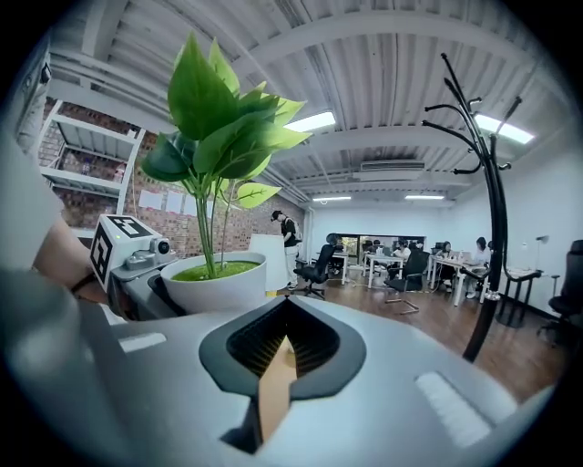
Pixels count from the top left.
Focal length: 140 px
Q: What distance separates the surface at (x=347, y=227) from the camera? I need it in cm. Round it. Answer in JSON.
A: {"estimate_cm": 510}
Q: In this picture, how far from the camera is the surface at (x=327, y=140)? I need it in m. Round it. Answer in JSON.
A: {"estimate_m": 2.19}
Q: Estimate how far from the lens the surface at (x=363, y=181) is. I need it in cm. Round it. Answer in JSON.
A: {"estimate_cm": 327}
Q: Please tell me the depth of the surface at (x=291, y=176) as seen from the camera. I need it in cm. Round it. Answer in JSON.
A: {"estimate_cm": 420}
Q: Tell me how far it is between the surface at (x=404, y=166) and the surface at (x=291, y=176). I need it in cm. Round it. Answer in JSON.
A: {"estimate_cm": 302}
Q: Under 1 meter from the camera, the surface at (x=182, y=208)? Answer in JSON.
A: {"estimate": false}
